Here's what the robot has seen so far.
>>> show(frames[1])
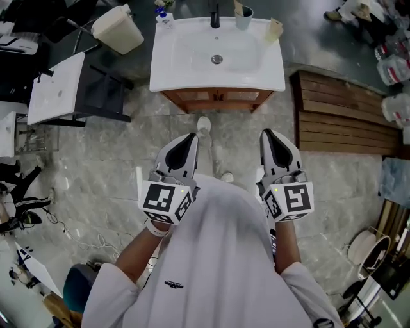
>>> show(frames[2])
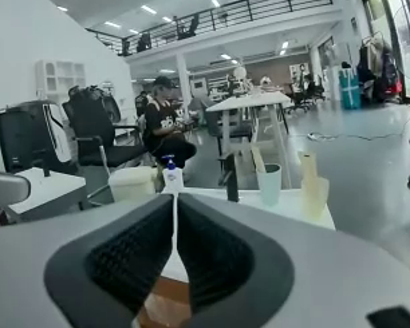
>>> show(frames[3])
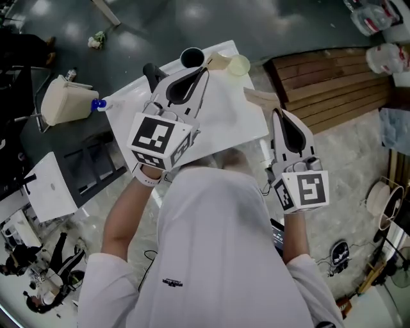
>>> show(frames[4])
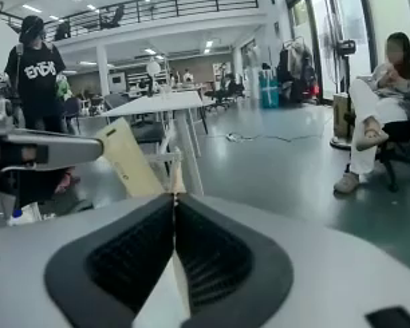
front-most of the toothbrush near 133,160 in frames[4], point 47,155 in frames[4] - point 47,155 in frames[4]
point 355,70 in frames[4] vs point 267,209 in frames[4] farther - point 355,70 in frames[4]
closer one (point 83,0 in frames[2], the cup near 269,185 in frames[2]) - the cup near 269,185 in frames[2]
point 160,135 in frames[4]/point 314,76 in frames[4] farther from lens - point 314,76 in frames[4]
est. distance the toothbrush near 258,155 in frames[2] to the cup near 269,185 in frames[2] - 0.11 m
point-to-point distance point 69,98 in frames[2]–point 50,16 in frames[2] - 1.76 m
